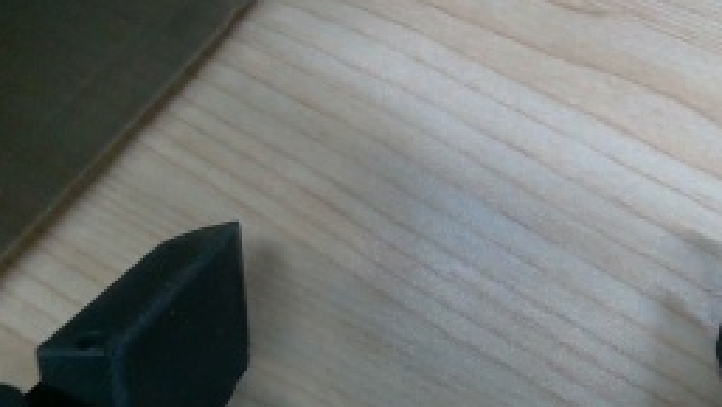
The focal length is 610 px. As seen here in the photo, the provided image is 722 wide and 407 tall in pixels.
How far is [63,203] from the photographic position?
0.397 ft

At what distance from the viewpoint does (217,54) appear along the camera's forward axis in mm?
138

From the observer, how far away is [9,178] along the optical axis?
10.7cm

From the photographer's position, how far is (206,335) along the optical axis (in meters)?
0.080

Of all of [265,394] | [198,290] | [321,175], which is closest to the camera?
[198,290]

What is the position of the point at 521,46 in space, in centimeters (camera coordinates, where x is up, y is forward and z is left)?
(3.4, 13.2, -3.5)

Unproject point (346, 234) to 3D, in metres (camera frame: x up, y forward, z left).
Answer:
(-0.006, 0.113, 0.002)

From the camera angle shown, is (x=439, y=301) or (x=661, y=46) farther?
(x=661, y=46)

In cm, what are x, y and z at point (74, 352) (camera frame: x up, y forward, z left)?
(-1.5, 6.3, 2.8)

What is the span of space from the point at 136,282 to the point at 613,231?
3.13 inches

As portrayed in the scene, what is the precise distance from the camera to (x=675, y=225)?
0.107 meters

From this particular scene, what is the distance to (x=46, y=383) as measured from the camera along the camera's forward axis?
0.209 ft

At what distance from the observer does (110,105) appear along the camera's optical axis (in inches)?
4.72

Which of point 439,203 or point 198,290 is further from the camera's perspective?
point 439,203

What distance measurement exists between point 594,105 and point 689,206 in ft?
0.093

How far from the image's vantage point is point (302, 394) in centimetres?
9.8

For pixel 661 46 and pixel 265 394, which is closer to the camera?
pixel 265 394

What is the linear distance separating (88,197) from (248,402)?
0.172ft

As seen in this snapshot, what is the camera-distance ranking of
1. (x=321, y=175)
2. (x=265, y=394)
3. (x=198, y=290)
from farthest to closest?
(x=321, y=175), (x=265, y=394), (x=198, y=290)

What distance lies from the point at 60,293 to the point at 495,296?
0.250 ft

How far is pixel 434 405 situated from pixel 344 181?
0.150 feet

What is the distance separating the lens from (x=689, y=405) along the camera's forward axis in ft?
0.297

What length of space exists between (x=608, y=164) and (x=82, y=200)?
0.101 metres
